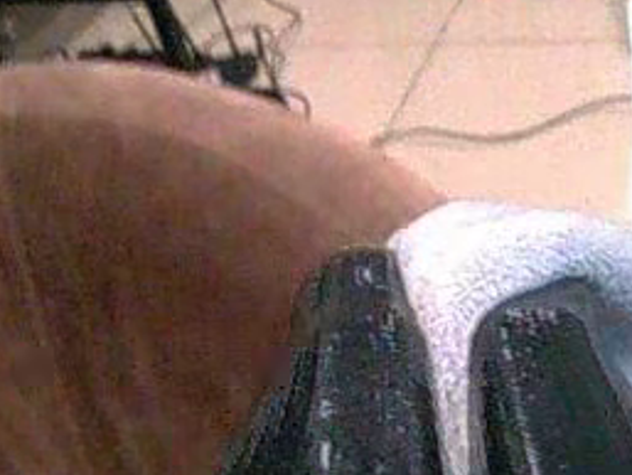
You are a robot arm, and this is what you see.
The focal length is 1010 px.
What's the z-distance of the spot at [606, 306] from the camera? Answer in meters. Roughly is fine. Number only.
0.09
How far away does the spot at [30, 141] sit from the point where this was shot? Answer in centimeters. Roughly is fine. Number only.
63
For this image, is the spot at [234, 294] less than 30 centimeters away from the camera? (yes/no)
no
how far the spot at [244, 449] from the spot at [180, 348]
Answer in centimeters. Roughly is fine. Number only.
55
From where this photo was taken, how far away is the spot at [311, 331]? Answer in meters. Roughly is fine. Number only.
0.08
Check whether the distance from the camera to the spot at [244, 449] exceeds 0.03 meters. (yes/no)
yes
